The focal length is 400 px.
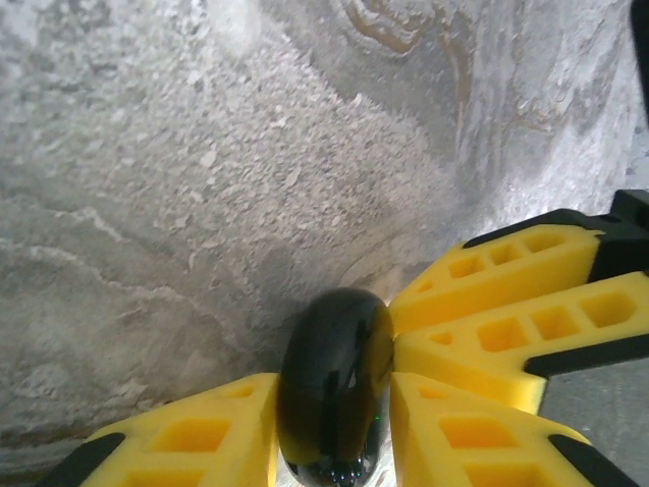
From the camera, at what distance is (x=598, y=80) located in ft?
0.911

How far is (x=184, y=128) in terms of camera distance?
7.5 centimetres

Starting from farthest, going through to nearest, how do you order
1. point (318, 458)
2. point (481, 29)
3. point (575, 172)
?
point (575, 172) > point (481, 29) > point (318, 458)

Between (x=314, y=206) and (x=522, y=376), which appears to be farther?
(x=314, y=206)

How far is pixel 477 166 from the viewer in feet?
0.551

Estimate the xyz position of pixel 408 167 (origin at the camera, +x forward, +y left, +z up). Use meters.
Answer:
(0.131, -0.028, 0.025)

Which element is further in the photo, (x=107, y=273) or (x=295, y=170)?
(x=295, y=170)

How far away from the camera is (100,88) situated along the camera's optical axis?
0.064 meters

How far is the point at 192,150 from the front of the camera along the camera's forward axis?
0.077 meters

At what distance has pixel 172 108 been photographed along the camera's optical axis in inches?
2.87

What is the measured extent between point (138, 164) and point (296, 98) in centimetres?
4.0

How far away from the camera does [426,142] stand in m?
0.136

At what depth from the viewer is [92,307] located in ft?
0.232

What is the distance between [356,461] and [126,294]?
0.205 ft

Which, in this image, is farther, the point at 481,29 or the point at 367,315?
the point at 481,29

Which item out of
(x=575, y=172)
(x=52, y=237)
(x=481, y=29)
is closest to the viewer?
(x=52, y=237)

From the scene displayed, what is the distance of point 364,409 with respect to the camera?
0.291 ft

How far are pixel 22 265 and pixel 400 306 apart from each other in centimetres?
9.0

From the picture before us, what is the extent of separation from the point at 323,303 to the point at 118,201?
0.051m

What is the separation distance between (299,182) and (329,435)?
5.8 cm

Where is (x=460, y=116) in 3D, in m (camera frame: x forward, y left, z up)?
(0.148, -0.051, 0.047)

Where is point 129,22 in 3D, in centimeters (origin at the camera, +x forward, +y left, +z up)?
(6.5, 3.2, 3.6)

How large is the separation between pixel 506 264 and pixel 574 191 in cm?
23.3
